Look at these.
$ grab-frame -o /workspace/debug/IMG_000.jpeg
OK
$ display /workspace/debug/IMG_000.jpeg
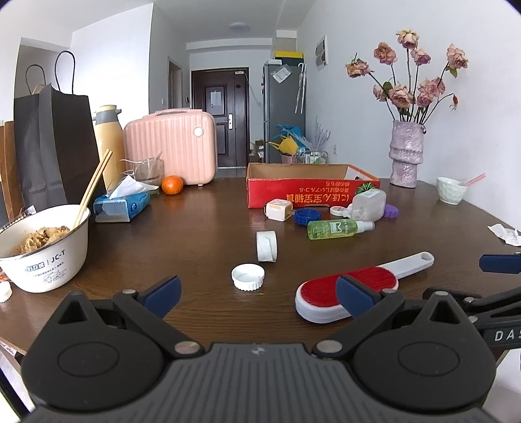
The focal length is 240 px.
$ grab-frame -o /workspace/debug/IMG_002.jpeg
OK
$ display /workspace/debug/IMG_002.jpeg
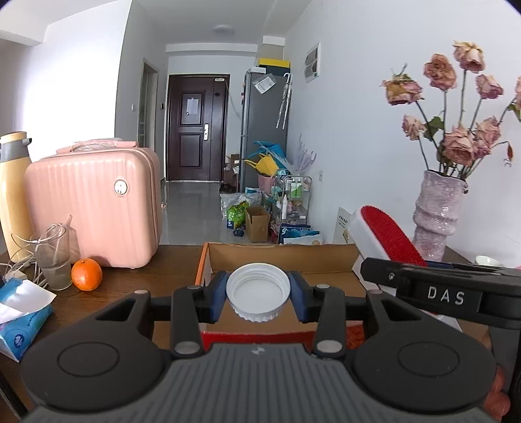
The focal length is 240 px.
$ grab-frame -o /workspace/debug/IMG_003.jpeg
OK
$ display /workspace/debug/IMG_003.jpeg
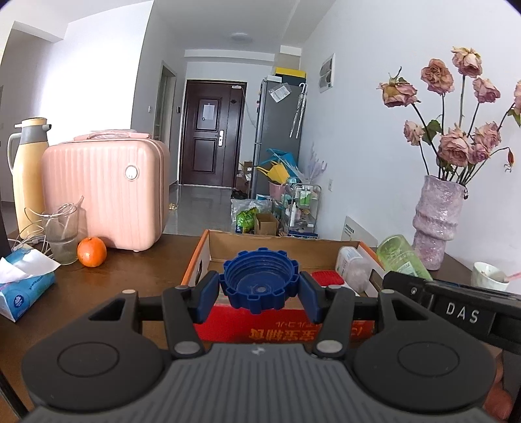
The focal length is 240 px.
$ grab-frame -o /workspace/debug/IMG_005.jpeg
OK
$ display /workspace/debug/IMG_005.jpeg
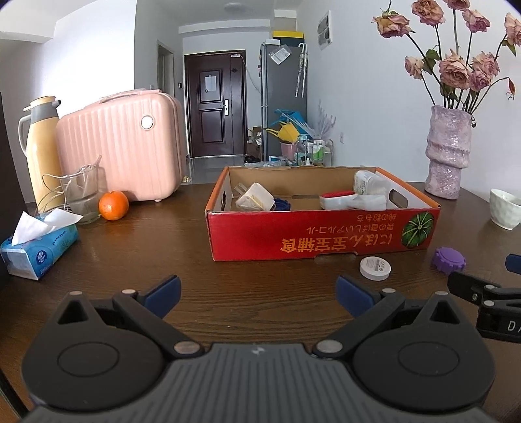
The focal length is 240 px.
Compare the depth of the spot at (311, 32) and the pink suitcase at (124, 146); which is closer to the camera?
The pink suitcase at (124, 146).
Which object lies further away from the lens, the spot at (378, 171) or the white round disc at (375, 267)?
The spot at (378, 171).
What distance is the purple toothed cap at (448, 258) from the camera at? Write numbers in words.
Two hundred fifty-four millimetres.
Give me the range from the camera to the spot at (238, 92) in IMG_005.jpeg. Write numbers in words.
Four thousand one hundred seventy-seven millimetres.
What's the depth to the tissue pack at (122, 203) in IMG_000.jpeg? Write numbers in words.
Four hundred seventy-five millimetres.
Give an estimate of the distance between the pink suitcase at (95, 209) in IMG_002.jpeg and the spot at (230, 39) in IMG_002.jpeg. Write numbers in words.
Four thousand two hundred sixteen millimetres.
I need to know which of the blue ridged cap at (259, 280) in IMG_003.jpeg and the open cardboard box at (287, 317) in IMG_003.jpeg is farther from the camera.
The open cardboard box.
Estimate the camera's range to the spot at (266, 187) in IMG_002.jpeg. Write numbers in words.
Two thousand six hundred five millimetres.
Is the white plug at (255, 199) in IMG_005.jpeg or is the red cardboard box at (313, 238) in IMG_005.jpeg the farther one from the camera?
The white plug.
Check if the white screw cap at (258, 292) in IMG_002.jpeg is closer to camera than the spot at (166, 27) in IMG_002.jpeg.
Yes.
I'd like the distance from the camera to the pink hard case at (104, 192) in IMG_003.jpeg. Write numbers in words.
Four hundred fourteen millimetres.
